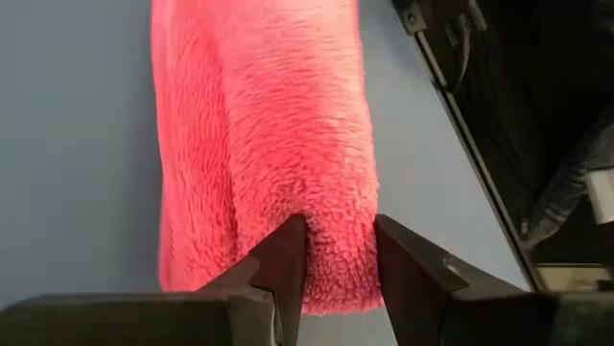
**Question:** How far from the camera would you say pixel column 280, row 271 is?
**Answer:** Pixel column 280, row 271 is at a depth of 6.7 cm.

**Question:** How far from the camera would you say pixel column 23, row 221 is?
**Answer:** Pixel column 23, row 221 is at a depth of 9.0 cm.

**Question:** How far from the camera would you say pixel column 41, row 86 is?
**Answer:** Pixel column 41, row 86 is at a depth of 9.9 cm.

